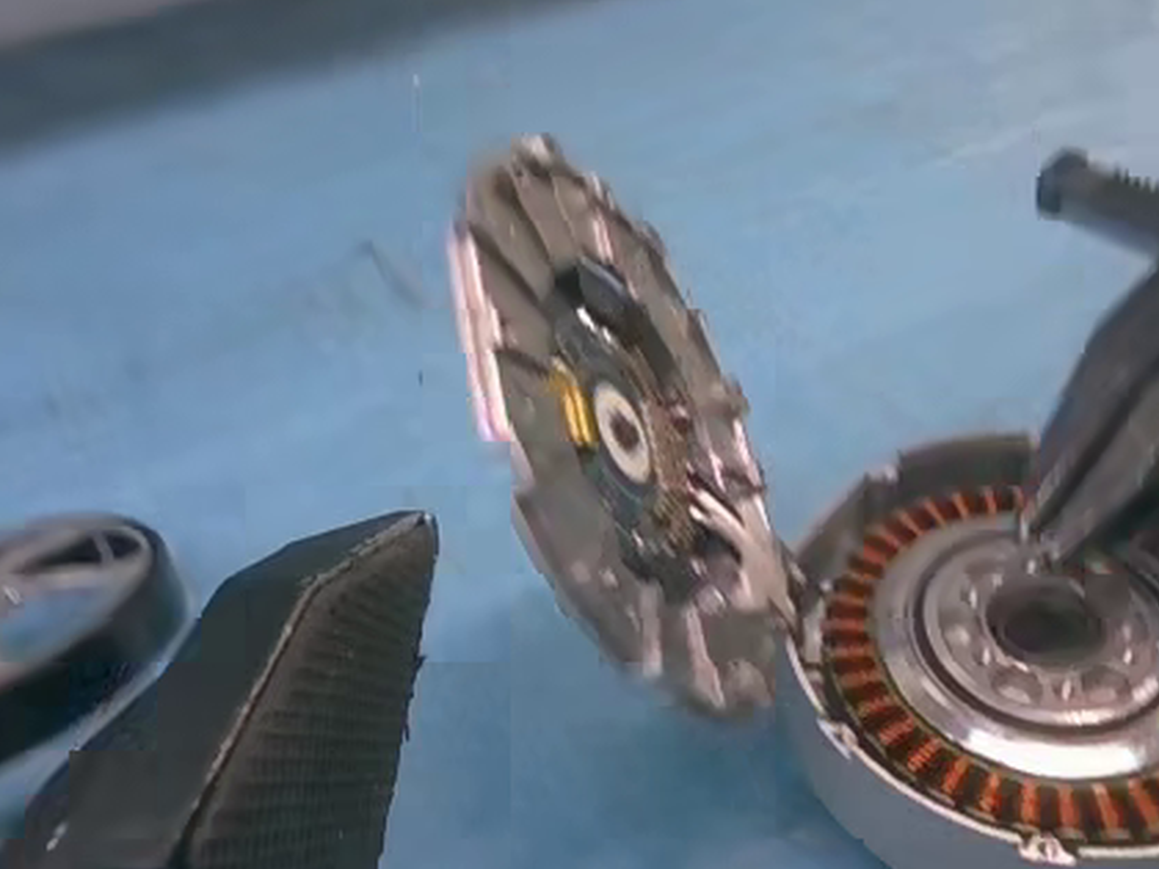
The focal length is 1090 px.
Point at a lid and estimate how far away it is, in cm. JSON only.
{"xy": [611, 401], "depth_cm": 17.2}
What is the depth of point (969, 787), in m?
0.17
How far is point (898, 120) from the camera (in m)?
0.44
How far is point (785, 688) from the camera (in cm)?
18.8
